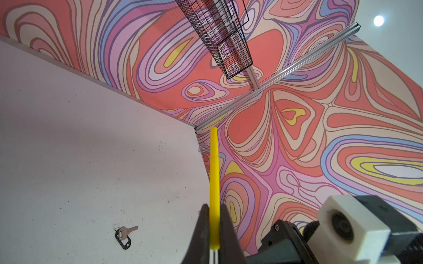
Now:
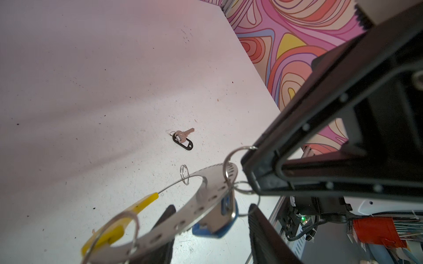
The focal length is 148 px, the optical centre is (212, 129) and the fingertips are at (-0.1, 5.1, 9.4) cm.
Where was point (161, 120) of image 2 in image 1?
[112, 214]
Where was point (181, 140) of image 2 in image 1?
[122, 237]
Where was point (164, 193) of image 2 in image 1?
out of view
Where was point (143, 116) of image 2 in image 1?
[99, 207]
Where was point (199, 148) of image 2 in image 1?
[135, 249]
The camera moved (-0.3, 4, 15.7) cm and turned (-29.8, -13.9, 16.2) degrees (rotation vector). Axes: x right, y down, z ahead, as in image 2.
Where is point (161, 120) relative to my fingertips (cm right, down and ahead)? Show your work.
Same point in image 1: (112, 214)
Lens distortion: small, but non-square pixels can throw off triangulation
Estimated depth ≈ 30.9 cm
Right of the camera ≈ -10.7 cm
Down from the camera ≈ -1.7 cm
From the fingertips = (right, down, depth) - fingertips = (-10.7, -1.7, 30.9) - (-0.1, 5.1, 9.4) = (-10.6, -6.8, 21.5) cm
Would the fingertips close on that exact spot? no
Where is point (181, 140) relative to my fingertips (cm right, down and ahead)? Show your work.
Same point in image 1: (122, 237)
Lens distortion: small, but non-square pixels can throw off triangulation
Estimated depth ≈ 31.4 cm
Right of the camera ≈ -6.6 cm
Down from the camera ≈ 2.1 cm
From the fingertips = (right, down, depth) - fingertips = (-6.6, 2.1, 31.4) - (-0.1, 5.1, 9.4) = (-6.5, -3.0, 22.0) cm
Would the fingertips close on that exact spot? no
